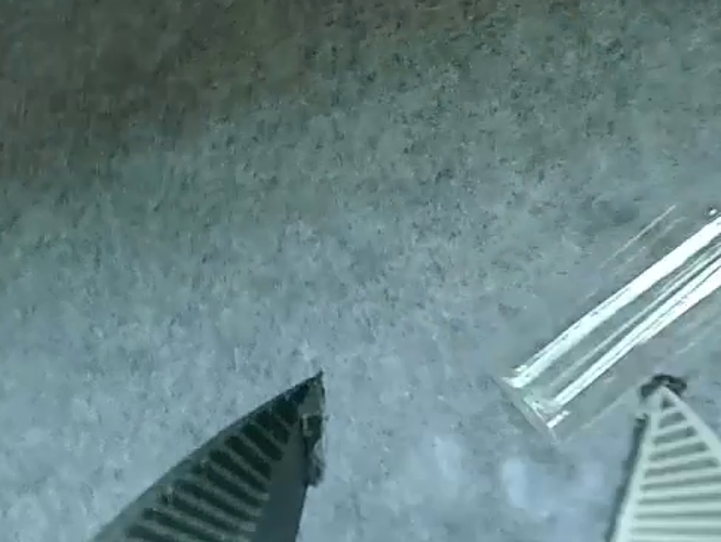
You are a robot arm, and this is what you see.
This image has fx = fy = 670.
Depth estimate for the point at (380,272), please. 10 in
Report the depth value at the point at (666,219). 8 in
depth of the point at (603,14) 9 in
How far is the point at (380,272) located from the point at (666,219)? 4 in
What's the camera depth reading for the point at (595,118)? 9 in
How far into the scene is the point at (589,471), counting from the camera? 8 in
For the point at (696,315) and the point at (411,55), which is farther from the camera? the point at (411,55)
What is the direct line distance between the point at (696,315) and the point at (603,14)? 4 in
